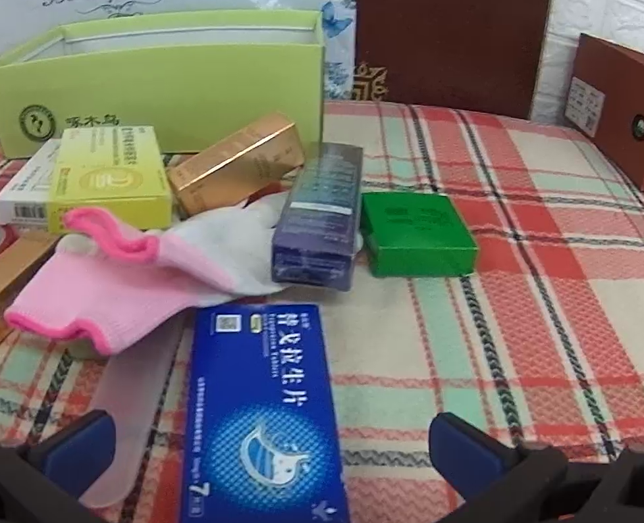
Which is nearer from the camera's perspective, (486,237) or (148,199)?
(148,199)

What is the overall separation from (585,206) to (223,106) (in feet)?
0.96

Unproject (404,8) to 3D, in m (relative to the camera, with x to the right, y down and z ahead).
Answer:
(0.089, -0.256, 0.445)

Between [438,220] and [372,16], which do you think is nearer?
[438,220]

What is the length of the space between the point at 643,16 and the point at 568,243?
1.273 feet

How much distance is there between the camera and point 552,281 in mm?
283

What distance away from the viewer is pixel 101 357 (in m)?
0.21

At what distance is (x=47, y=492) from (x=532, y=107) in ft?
1.87

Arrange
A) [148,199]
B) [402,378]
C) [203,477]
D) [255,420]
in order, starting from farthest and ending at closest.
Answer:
[148,199] > [402,378] > [255,420] > [203,477]

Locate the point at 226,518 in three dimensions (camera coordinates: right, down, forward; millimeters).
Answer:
(-29, 81, 138)

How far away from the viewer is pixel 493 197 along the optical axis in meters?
0.35

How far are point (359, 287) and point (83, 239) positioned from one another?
0.485 feet

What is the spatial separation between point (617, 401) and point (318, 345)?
159 millimetres

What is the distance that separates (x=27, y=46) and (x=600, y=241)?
0.51 metres

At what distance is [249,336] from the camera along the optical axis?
20.5 centimetres

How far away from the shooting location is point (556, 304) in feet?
0.87

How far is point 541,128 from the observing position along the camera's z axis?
0.47 m

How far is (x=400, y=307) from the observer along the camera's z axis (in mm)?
256

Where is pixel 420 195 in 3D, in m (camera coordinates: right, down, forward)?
(0.064, -0.043, 0.310)

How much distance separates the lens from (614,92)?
41.0 cm

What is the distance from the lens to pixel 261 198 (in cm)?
30.3

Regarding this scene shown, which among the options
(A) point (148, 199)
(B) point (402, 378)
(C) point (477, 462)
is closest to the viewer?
(C) point (477, 462)

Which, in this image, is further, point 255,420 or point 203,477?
point 255,420
